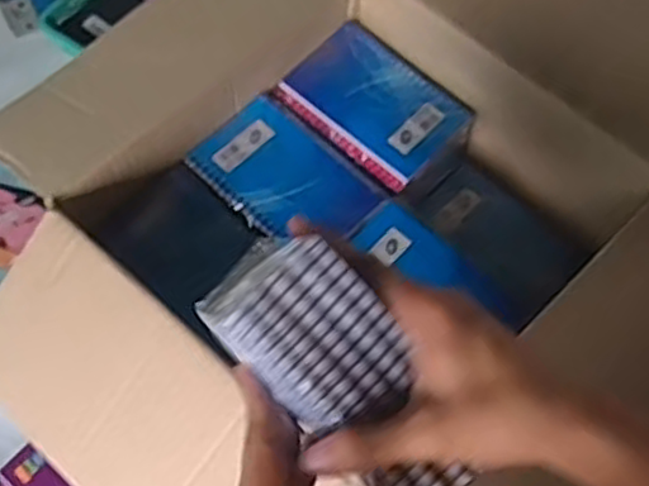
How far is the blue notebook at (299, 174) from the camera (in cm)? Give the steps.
Opposite edges: (221, 126), (348, 233)
Actual size ≈ 12.4 cm
Size in the image = √((348 − 221)² + (233 − 126)²) = 166 px
Focal length ≈ 840 px
Distance from the camera = focal length × actual size / size in the image = 840 × 12.4 / 166 = 62.7 cm
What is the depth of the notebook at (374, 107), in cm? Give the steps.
Opposite edges: (307, 57), (443, 161)
Actual size ≈ 13.4 cm
Size in the image = √((443 − 307)² + (161 − 57)²) = 171 px
Distance from the camera = focal length × actual size / size in the image = 840 × 13.4 / 171 = 65.8 cm
